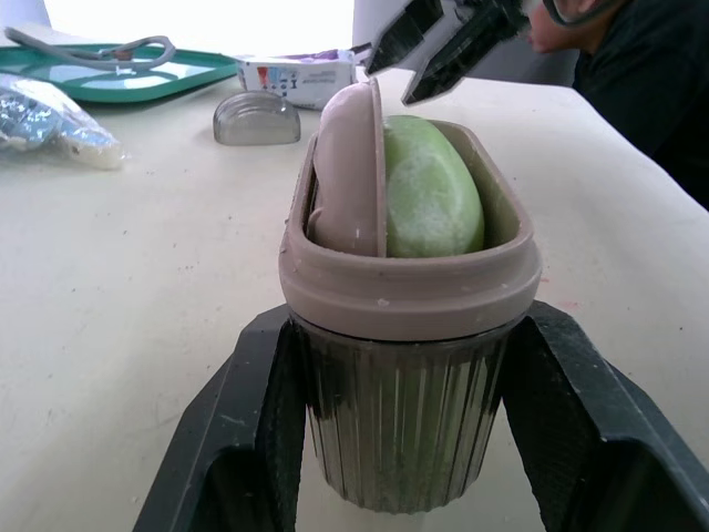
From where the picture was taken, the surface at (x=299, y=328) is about 7 centimetres away.
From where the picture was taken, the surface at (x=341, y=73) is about 41 centimetres away.
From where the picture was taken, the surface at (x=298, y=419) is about 8 centimetres away.
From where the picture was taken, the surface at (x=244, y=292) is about 19 centimetres away.
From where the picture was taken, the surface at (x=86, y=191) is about 26 centimetres away.
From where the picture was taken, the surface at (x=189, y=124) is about 37 centimetres away.
